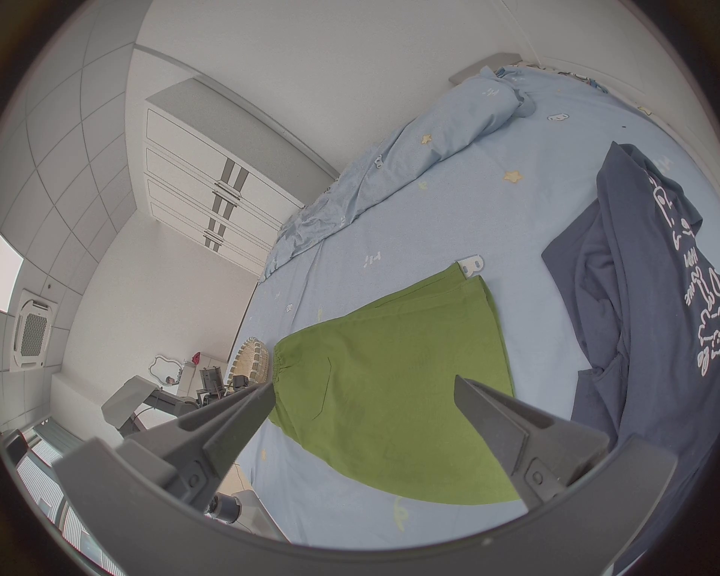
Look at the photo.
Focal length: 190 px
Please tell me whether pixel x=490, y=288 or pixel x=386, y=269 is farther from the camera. I'd go with pixel x=386, y=269.
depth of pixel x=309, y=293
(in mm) Estimated at 616 mm.
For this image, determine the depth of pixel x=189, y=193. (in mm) Approximately 1283 mm.
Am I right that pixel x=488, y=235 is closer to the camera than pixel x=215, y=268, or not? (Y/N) Y.
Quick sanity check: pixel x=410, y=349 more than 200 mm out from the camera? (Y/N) Y.
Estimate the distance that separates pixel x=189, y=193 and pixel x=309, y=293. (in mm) About 1745 mm, straight-line.
